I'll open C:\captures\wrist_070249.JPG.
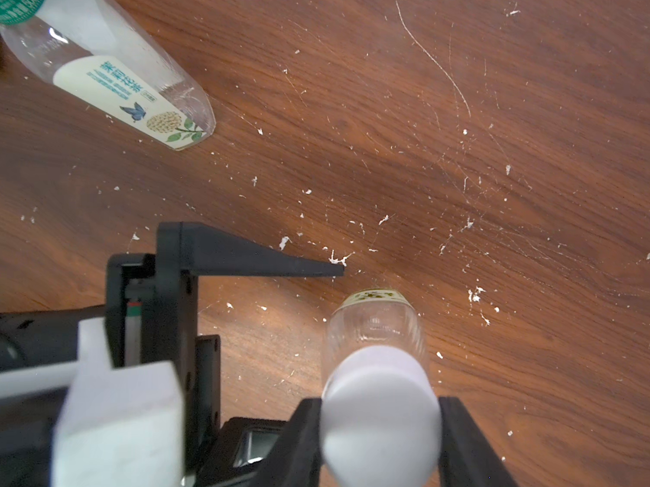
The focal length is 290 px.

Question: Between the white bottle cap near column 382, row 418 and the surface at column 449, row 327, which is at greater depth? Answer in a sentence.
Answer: The surface at column 449, row 327 is deeper.

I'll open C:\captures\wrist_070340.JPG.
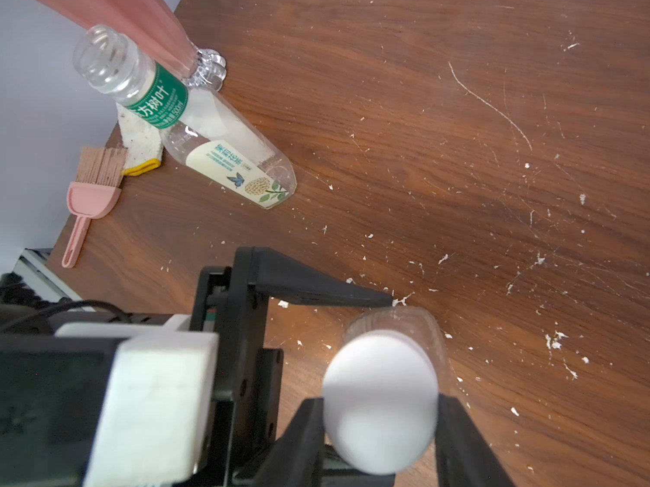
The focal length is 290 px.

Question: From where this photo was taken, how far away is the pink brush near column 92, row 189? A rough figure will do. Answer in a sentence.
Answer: The depth is 530 millimetres.

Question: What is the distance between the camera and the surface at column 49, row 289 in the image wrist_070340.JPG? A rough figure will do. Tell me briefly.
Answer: Roughly 519 millimetres from the viewpoint.

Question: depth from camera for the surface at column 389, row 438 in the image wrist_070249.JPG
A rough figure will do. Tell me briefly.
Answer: Depth: 85 millimetres.

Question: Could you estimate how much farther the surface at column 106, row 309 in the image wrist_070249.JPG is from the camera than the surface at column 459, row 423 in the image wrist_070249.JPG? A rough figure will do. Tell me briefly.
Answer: 62 millimetres, approximately.

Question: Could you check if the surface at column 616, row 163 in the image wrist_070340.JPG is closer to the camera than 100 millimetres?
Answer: No.

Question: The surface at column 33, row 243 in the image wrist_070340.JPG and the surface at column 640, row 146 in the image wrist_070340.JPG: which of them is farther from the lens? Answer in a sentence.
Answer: The surface at column 33, row 243 in the image wrist_070340.JPG, it's more distant.

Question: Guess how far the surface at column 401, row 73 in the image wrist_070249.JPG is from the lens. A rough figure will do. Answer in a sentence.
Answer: I'd estimate 318 millimetres.

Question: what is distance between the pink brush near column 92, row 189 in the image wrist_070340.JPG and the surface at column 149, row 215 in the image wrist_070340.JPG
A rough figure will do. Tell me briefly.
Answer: Looks like 127 millimetres.

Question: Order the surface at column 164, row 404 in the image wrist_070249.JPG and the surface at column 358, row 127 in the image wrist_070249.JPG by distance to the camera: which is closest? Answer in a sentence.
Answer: The nearer one is the surface at column 164, row 404 in the image wrist_070249.JPG.

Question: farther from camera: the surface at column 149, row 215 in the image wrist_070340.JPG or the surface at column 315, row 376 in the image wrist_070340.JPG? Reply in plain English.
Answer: Farther: the surface at column 149, row 215 in the image wrist_070340.JPG

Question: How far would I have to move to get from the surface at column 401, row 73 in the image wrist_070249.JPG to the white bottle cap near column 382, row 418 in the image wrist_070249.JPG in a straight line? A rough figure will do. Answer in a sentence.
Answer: I'd say 332 millimetres.

